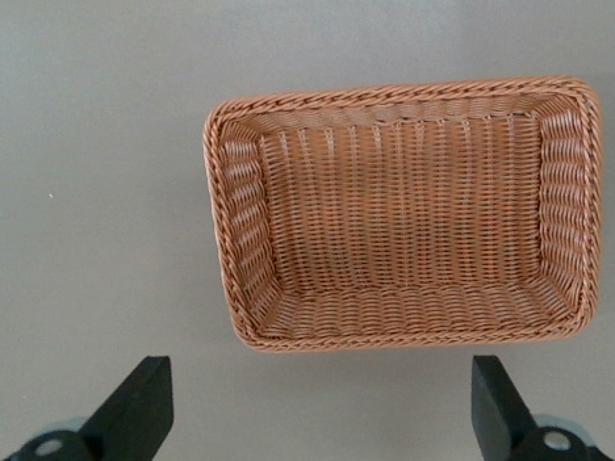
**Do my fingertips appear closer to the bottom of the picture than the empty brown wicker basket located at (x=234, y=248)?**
yes

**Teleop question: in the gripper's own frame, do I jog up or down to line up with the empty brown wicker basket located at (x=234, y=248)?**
down

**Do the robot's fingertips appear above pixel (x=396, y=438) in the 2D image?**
yes

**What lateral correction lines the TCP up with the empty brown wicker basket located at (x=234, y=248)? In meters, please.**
0.101 to the left

